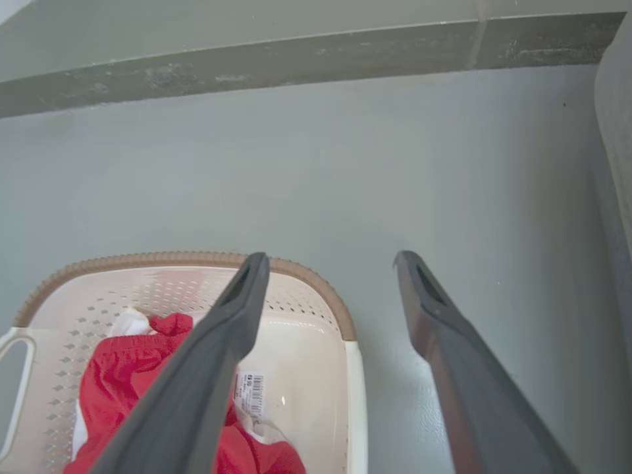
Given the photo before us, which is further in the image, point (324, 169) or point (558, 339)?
point (324, 169)

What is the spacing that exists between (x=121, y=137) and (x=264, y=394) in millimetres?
451

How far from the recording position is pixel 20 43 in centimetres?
55.8

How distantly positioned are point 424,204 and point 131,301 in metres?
0.328

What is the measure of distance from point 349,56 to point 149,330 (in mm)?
404

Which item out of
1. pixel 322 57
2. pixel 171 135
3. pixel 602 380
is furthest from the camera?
pixel 171 135

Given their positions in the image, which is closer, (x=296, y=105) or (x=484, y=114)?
(x=484, y=114)

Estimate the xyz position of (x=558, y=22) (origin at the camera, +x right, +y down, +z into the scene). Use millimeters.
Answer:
(273, -242, 348)

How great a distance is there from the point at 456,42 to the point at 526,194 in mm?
204

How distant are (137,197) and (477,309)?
1.490 ft

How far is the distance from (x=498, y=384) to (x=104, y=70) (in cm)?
62.1

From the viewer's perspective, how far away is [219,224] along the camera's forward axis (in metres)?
0.413

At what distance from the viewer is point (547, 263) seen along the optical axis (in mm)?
314

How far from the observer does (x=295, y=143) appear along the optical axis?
43.5 centimetres

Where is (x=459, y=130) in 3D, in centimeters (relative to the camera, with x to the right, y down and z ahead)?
(17.5, -13.1, 39.2)

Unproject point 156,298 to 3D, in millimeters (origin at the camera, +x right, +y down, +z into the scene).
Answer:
(-157, 61, 319)

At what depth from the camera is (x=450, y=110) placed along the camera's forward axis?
1.326 ft

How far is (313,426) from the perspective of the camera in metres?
0.299

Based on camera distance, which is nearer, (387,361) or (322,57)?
(387,361)

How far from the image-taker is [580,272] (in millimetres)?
303

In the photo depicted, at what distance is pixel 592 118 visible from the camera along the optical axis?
0.360 meters

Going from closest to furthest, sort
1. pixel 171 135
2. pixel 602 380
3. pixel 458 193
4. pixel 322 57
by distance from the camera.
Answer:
pixel 602 380, pixel 458 193, pixel 322 57, pixel 171 135

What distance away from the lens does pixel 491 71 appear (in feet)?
1.355
